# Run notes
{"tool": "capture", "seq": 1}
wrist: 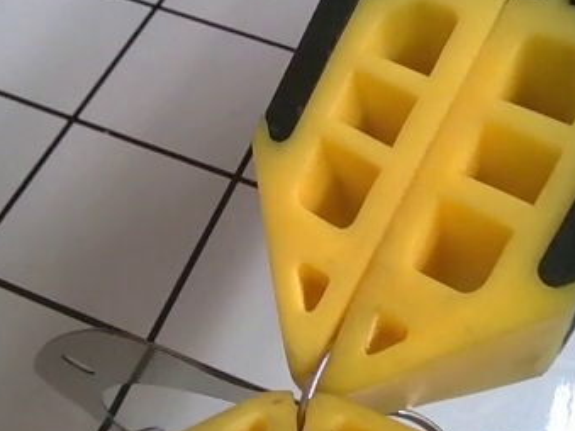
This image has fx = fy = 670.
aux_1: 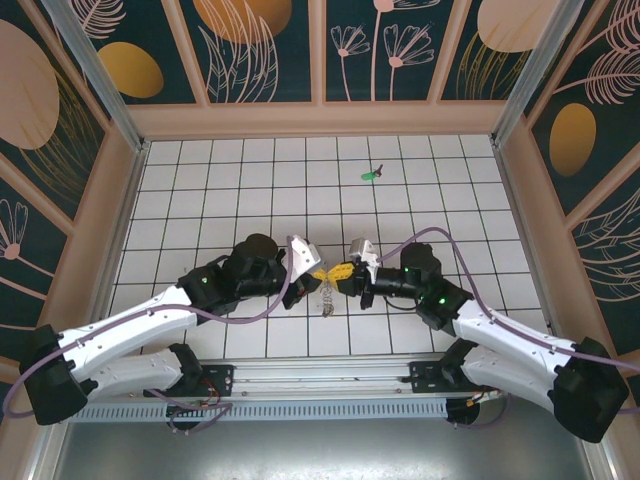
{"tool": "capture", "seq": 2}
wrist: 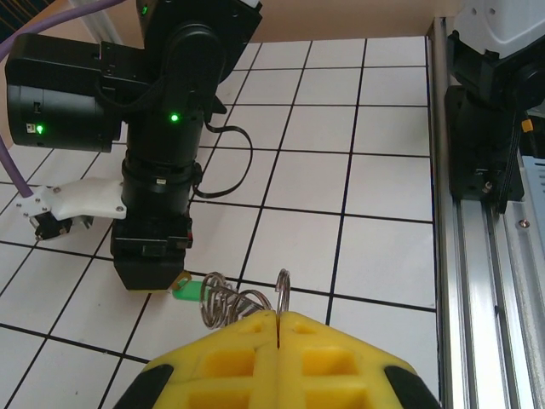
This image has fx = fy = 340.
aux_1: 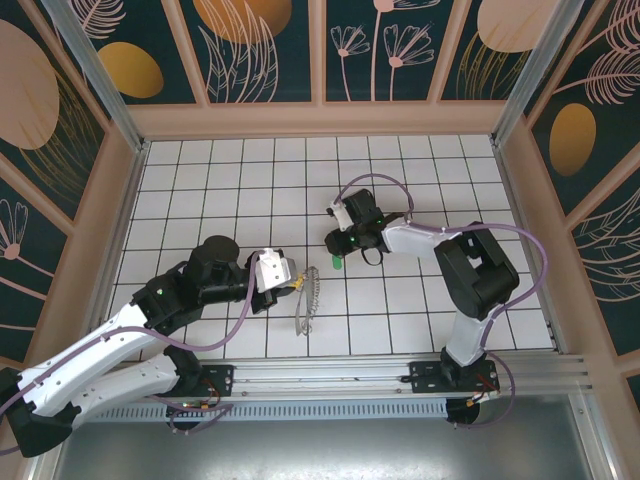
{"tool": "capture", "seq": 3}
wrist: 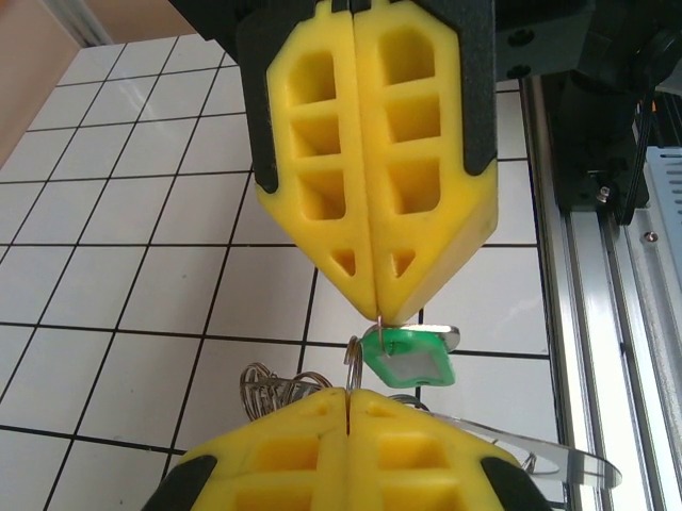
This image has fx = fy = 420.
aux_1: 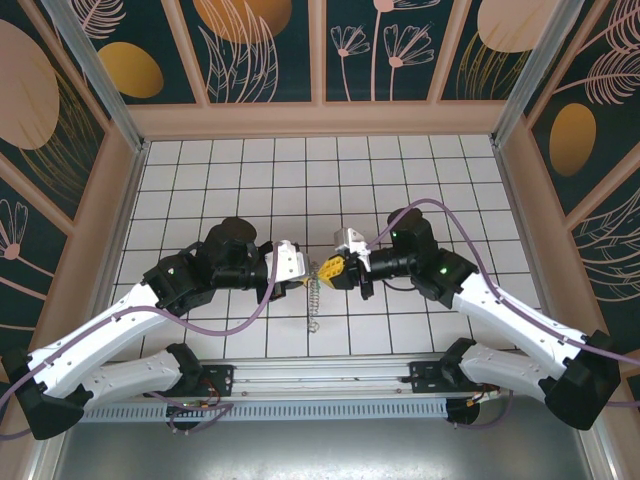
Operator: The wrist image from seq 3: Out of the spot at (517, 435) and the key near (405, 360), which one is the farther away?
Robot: the spot at (517, 435)
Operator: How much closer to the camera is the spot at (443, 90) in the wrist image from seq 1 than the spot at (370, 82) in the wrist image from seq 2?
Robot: 0.443 m
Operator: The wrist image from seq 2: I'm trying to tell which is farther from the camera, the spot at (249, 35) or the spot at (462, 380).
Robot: the spot at (462, 380)
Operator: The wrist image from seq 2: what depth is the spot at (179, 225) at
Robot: 0.292 m
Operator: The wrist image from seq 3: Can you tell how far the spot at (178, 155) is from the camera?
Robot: 0.531 m
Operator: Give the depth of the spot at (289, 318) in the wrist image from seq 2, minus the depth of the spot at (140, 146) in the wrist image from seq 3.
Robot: -0.472 m
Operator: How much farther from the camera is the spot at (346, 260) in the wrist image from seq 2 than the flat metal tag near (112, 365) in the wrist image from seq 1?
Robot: 0.060 m
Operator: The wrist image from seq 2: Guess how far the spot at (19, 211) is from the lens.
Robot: 0.500 m
